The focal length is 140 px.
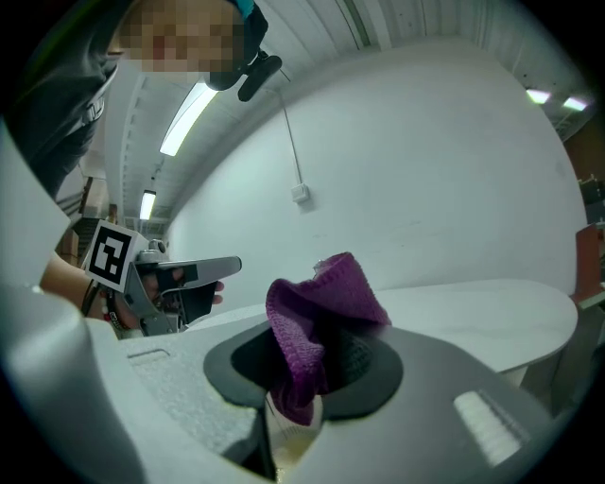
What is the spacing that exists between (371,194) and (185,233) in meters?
2.339

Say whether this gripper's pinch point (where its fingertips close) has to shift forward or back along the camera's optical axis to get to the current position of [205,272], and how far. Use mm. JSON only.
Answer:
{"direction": "forward", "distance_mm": 43}

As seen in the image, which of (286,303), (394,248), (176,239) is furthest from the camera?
(176,239)

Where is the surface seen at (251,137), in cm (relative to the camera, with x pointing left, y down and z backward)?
(46.1, -90.8, -106.1)

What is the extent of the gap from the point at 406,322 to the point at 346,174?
2.104ft

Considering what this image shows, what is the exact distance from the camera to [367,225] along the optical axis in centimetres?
58.8

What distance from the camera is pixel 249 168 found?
1.037m

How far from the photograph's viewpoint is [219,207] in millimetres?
1228

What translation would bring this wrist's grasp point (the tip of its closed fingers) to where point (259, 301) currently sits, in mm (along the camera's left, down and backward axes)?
(295, 359, -794)

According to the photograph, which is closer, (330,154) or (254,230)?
(330,154)

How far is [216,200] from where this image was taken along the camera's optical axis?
4.158ft

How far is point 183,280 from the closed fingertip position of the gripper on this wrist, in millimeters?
132

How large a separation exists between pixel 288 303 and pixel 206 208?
1.734 m

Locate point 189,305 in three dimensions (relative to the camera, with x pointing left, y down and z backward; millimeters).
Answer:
(159, 91, -156)

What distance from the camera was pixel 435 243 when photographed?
44.7 centimetres

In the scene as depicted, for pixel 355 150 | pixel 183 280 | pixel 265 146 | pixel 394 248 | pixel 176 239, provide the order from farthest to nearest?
1. pixel 176 239
2. pixel 265 146
3. pixel 355 150
4. pixel 394 248
5. pixel 183 280

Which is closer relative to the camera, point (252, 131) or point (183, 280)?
point (183, 280)

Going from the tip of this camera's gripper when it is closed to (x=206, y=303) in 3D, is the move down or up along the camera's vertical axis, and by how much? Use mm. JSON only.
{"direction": "down", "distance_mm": 39}

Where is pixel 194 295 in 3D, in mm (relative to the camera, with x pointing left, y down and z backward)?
(151, 76, -161)

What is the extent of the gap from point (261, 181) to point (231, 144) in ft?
2.625

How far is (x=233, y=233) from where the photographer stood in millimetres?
1085

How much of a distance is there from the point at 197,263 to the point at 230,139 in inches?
67.70

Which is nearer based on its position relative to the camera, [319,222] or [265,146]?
[319,222]

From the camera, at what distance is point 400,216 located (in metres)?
0.521

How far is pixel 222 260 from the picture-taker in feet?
0.552

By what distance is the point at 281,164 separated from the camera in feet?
2.834

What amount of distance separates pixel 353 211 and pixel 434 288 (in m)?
0.461
